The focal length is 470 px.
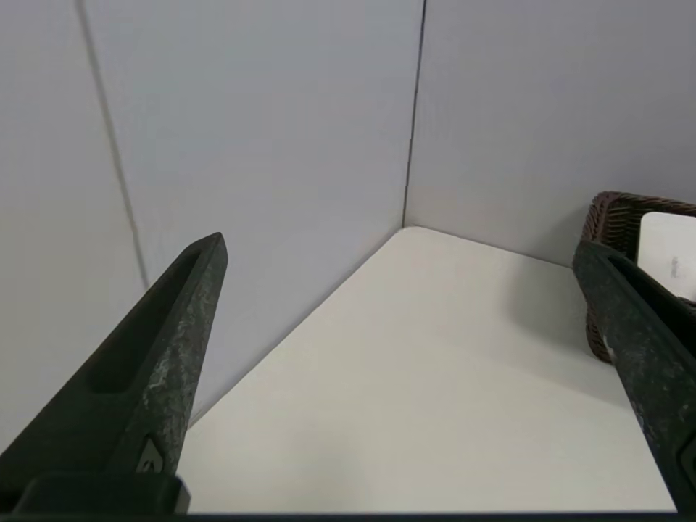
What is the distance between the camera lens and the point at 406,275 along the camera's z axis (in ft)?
1.759

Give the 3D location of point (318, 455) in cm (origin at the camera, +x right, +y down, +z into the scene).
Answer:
(-2.0, 13.9, 33.2)

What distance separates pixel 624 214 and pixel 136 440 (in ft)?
1.736

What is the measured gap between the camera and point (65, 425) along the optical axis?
0.222ft

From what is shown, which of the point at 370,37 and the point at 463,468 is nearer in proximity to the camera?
the point at 463,468

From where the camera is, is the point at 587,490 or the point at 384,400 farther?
the point at 384,400

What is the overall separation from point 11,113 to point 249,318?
22.7 centimetres

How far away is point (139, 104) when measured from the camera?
0.791 ft

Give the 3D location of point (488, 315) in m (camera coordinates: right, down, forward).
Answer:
(0.145, 0.056, 0.475)

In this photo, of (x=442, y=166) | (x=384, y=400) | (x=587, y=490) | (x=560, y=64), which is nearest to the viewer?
(x=587, y=490)

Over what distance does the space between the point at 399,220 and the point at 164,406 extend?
569 millimetres

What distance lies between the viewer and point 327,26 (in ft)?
1.200

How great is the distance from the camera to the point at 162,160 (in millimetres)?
264

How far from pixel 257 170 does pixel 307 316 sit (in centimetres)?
17.7

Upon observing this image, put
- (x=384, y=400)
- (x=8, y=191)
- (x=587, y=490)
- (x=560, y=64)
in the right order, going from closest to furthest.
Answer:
(x=8, y=191)
(x=587, y=490)
(x=384, y=400)
(x=560, y=64)

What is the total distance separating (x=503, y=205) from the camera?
565 mm

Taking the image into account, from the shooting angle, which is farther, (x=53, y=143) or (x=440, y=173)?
(x=440, y=173)

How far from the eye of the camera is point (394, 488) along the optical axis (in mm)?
311

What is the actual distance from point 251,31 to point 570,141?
0.361m

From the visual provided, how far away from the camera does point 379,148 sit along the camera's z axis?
0.516 metres

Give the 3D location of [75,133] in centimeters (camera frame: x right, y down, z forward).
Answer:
(-12.4, -5.8, 21.6)

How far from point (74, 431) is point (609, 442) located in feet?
1.250

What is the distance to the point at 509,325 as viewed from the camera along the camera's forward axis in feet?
1.514
